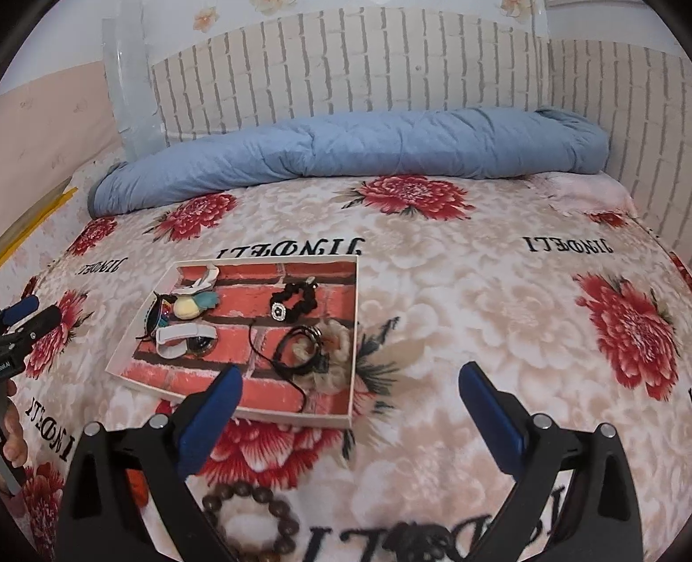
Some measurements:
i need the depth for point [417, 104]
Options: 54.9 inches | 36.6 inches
36.6 inches
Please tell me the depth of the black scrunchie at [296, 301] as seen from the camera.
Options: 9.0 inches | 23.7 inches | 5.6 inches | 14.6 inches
14.6 inches
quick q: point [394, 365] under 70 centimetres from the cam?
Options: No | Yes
Yes
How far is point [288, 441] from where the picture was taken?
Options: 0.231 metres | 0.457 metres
0.231 metres
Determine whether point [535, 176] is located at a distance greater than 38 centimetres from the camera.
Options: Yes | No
Yes
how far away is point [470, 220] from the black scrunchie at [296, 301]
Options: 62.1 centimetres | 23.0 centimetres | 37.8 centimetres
37.8 centimetres
